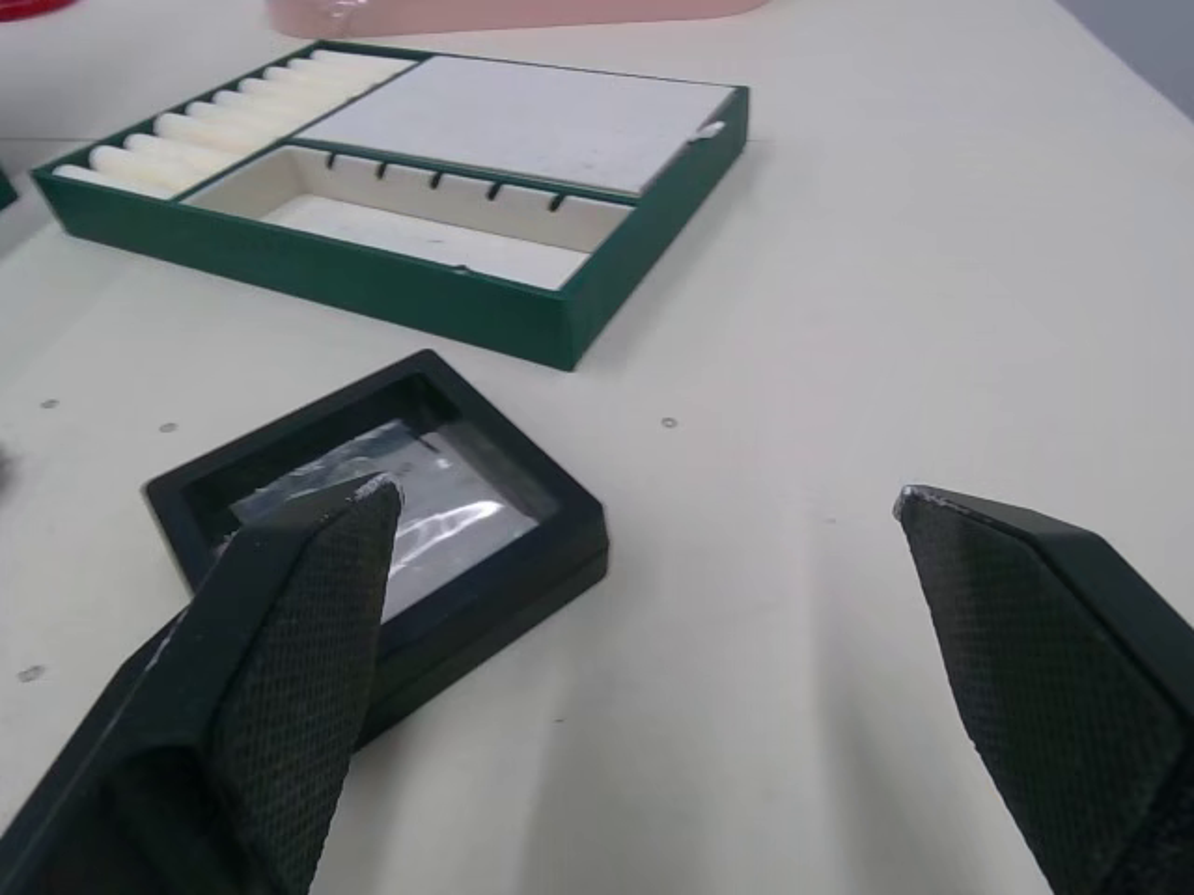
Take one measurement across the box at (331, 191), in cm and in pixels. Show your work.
Physical size ≈ 22.1 cm
Edge pixels: (58, 160), (677, 231)
Size in pixels = sqrt((677 - 58)^2 + (231 - 160)^2) = 623 px
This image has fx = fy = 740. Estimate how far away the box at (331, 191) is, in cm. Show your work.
Distance = focal length * physical size / size in pixels = 740 * 22.1 / 623 = 26.3 cm
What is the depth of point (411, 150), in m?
0.25
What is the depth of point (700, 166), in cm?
24.8
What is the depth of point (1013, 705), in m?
0.08
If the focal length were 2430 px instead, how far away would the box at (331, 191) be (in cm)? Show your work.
Distance = focal length * physical size / size in pixels = 2430 * 22.1 / 623 = 86.2 cm
